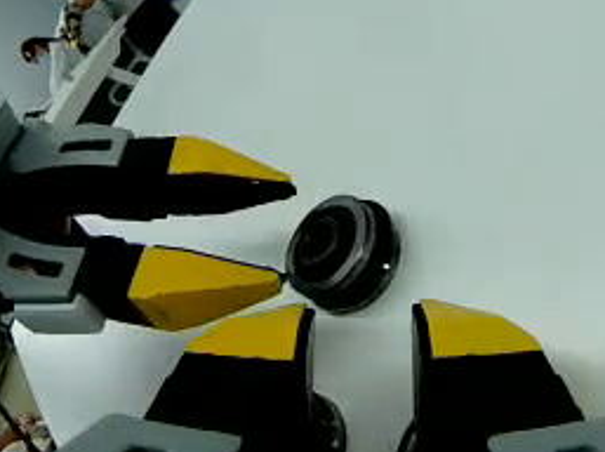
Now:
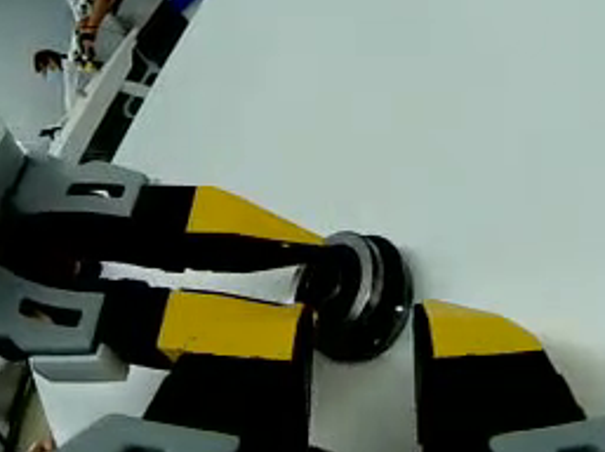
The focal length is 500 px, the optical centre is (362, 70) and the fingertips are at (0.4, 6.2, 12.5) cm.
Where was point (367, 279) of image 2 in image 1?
[360, 238]
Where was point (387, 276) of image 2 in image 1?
[378, 234]
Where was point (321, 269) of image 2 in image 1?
[316, 237]
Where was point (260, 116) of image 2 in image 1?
[258, 98]
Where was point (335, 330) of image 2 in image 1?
[333, 284]
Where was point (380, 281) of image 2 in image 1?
[371, 239]
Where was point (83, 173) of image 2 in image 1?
[74, 132]
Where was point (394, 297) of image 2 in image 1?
[383, 255]
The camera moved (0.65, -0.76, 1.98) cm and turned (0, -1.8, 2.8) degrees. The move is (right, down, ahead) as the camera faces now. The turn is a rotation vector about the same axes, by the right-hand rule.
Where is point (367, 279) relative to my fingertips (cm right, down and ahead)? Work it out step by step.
Match in image 1: (360, 238)
Lens distortion: too large to triangulate
Estimated depth ≈ 14.0 cm
Right of the camera ≈ 0.1 cm
Down from the camera ≈ 6.2 cm
Offset = (right, down, depth) - fingertips = (0.1, 6.2, 14.0) - (0.4, 6.2, 12.5) = (-0.3, 0.0, 1.5) cm
Would closing now pinch that exact spot? maybe
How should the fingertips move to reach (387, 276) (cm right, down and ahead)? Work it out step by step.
Match in image 1: (378, 234)
Lens distortion: too large to triangulate
Estimated depth ≈ 14.0 cm
Right of the camera ≈ 0.7 cm
Down from the camera ≈ 6.1 cm
Offset = (right, down, depth) - fingertips = (0.7, 6.1, 14.0) - (0.4, 6.2, 12.5) = (0.3, -0.1, 1.5) cm
Would closing now pinch that exact spot? maybe
